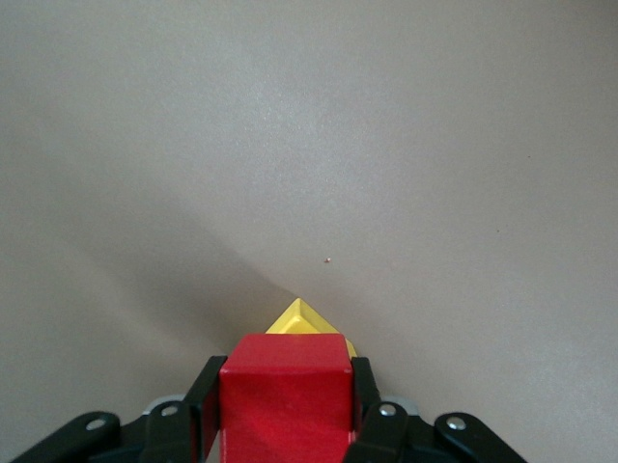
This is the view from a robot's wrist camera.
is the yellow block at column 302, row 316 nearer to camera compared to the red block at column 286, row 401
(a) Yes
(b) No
b
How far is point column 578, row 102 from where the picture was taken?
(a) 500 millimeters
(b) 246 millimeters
b
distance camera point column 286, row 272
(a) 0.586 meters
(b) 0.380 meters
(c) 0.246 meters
c
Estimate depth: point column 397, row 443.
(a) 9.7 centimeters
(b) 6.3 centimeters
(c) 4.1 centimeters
a
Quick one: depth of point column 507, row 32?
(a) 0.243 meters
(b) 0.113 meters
a
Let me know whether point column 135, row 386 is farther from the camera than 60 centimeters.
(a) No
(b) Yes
a
